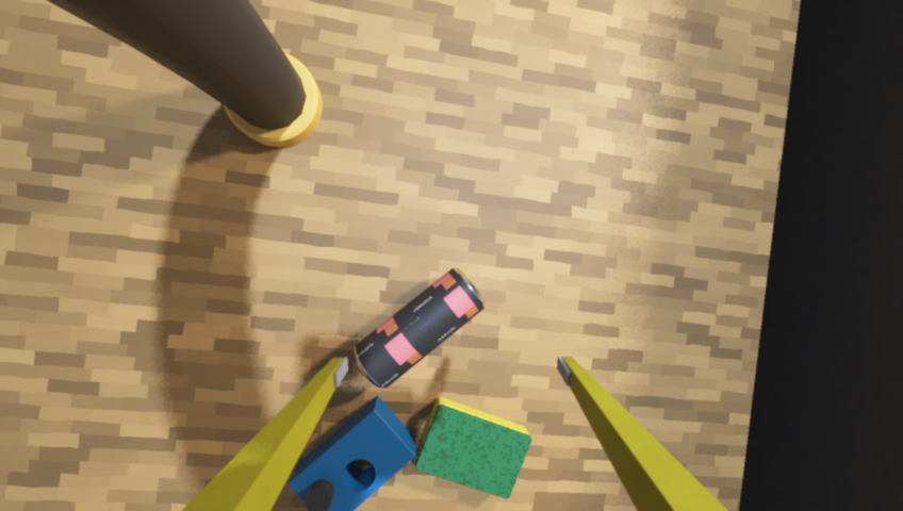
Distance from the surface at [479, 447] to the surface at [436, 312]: 15.9cm
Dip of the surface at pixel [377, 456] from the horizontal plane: 0°
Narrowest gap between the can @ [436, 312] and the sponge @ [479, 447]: 5.2cm
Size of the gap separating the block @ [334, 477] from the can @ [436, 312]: 2.2cm
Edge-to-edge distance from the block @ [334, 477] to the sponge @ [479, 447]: 0.6cm
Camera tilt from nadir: 7°
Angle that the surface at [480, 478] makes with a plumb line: 90°
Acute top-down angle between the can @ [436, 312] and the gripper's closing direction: 38°
